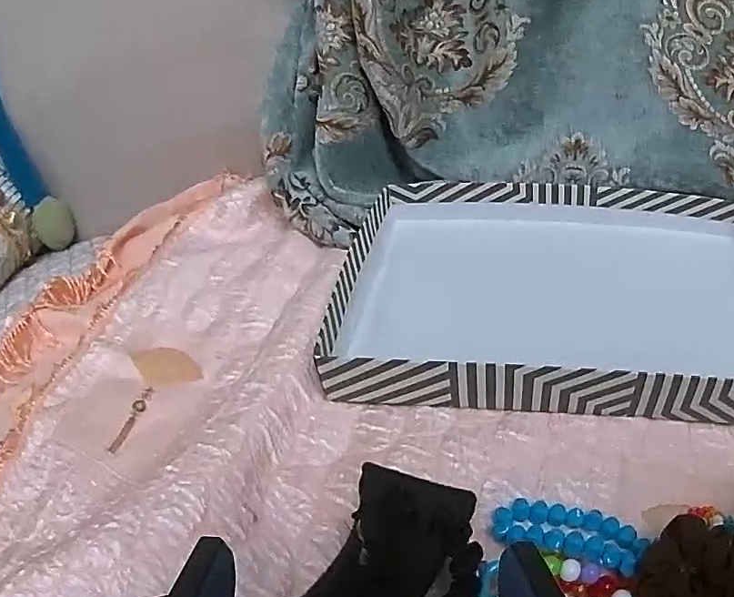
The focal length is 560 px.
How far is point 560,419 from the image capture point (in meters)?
0.29

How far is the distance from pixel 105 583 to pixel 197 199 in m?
0.49

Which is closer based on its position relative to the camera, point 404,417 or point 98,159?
point 404,417

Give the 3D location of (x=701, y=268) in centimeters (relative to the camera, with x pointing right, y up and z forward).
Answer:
(26.3, 3.7, 39.0)

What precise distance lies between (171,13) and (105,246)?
0.920ft

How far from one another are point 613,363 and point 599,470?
0.08m

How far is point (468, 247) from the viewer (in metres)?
0.45

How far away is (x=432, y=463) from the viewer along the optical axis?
277 mm

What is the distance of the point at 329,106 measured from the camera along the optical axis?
19.43 inches

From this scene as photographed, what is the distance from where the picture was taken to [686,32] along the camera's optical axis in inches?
16.31

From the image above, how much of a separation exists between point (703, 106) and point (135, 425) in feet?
1.75

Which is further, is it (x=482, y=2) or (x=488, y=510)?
(x=482, y=2)

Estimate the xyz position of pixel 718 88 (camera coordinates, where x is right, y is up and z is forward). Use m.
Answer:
(0.316, 0.212, 0.419)

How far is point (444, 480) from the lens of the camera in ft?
0.87

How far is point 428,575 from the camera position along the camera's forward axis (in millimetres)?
201

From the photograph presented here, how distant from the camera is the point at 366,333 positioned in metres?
0.38

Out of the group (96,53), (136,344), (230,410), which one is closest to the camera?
(230,410)

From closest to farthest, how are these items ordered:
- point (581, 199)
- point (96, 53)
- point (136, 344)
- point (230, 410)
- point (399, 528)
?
point (399, 528) < point (230, 410) < point (136, 344) < point (581, 199) < point (96, 53)

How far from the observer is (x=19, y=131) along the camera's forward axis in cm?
66.7

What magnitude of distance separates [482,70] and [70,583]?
19.43 inches

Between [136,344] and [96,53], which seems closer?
[136,344]

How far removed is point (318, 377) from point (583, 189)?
0.28 meters

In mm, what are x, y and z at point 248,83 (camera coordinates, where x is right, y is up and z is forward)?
(-129, 247, 591)
